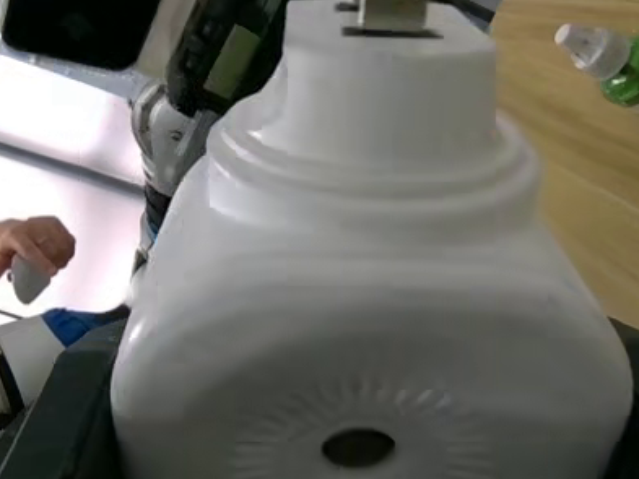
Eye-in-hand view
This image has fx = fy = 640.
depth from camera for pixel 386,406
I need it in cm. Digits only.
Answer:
6.7
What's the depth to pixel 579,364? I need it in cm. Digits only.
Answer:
6.4
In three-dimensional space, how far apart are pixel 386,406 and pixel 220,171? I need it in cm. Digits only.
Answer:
3.1
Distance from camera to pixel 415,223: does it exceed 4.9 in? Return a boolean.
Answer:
False
